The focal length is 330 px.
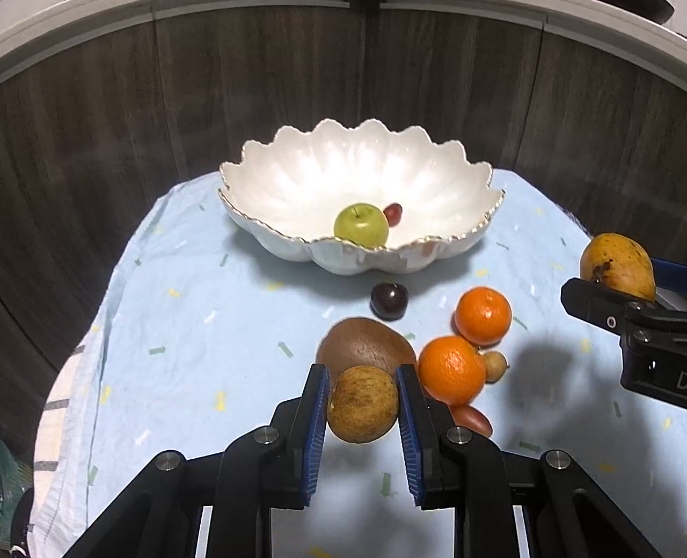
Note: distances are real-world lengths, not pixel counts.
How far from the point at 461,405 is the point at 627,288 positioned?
0.12 metres

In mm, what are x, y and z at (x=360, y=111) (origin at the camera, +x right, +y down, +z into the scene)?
(37, -392, 703)

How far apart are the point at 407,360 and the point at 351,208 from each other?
148 millimetres

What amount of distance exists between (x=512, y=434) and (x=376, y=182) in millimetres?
332

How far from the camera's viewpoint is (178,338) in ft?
0.76

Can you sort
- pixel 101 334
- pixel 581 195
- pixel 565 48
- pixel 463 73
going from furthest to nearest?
pixel 463 73 → pixel 581 195 → pixel 565 48 → pixel 101 334

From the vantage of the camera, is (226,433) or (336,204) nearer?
(226,433)

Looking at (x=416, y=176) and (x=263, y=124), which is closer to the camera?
(x=416, y=176)

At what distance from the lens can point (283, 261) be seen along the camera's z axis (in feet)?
0.99

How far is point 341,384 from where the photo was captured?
0.10 m

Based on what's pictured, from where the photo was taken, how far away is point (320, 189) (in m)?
0.40

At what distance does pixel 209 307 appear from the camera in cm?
25.7

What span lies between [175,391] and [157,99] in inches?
17.39

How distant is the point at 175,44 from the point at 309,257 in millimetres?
428

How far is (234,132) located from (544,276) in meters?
0.53

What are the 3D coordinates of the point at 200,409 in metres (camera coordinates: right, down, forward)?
(-0.095, 0.085, 0.190)

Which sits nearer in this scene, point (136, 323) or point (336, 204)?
point (136, 323)

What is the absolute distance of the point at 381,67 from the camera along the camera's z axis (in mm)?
597

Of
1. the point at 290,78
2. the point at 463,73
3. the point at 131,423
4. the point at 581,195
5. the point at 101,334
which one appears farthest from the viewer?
the point at 290,78

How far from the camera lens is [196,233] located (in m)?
0.33

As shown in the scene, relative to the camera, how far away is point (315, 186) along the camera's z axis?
398mm

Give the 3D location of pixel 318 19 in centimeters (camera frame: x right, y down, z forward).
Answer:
(-5.7, -50.1, 49.0)

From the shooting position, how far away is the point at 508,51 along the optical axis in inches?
15.57
